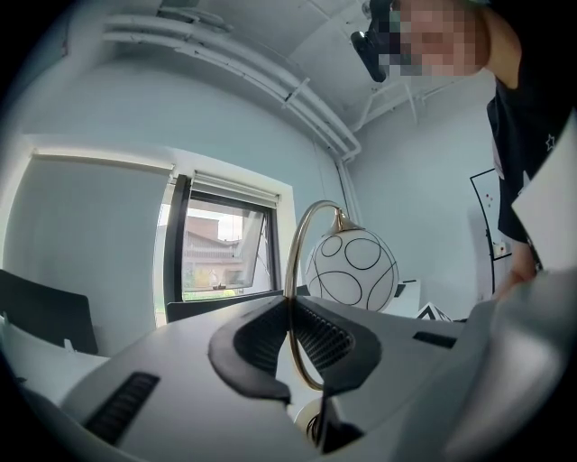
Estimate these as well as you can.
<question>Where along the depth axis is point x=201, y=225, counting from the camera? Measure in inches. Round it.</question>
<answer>34 in</answer>
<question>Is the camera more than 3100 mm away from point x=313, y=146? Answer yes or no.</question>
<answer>No</answer>
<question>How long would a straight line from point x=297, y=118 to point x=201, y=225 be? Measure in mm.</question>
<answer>1629 mm</answer>
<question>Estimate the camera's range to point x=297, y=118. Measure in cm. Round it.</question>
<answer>141 cm</answer>
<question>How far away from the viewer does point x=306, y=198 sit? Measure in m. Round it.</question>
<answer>1.17 m</answer>
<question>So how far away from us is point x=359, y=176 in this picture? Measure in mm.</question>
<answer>1922 mm</answer>
